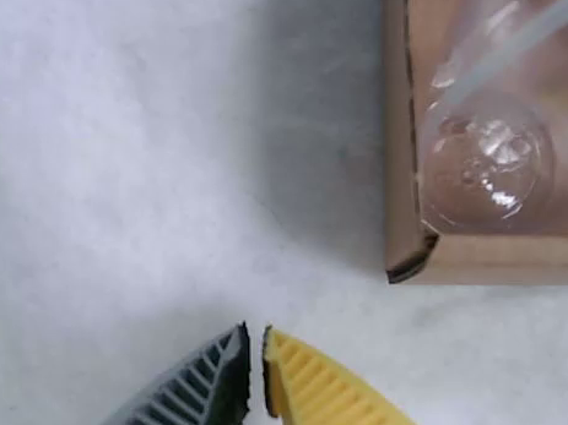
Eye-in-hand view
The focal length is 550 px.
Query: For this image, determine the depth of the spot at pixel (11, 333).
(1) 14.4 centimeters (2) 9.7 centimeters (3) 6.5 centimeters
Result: (1)
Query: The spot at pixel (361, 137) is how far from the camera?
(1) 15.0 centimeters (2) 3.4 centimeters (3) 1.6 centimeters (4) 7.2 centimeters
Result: (1)
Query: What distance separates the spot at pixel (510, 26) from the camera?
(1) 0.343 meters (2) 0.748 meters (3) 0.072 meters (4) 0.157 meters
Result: (4)
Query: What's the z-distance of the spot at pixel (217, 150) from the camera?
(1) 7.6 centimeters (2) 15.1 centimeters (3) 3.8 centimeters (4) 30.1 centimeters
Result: (2)
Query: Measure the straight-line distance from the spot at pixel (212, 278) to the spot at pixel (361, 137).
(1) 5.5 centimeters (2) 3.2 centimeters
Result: (1)
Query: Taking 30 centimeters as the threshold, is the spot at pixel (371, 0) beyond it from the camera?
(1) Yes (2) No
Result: (2)
